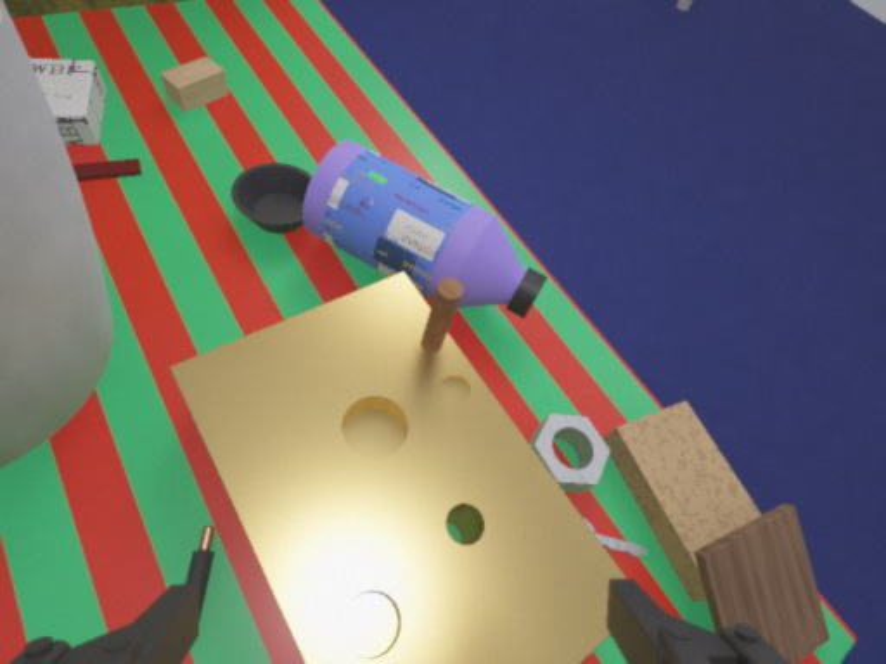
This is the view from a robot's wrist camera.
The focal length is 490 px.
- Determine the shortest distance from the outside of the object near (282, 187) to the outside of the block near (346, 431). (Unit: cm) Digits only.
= 8
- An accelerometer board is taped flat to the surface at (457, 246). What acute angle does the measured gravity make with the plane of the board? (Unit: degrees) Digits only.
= 57
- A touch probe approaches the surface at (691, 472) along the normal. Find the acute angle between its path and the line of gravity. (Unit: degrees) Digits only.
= 0
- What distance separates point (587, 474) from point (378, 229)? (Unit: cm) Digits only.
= 18
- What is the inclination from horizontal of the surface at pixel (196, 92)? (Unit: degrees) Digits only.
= 89
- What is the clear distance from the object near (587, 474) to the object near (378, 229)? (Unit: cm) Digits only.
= 6
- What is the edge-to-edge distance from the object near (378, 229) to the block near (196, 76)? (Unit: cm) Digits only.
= 15
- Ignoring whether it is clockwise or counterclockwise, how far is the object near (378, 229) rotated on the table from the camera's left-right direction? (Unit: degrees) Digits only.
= 28
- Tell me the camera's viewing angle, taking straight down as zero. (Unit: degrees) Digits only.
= 33
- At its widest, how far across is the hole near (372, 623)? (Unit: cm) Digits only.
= 2
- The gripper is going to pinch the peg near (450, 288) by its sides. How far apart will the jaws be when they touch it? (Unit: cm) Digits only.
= 1
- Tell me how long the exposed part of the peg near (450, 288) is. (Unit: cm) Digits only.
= 5
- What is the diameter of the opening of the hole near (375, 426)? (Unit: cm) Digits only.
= 3
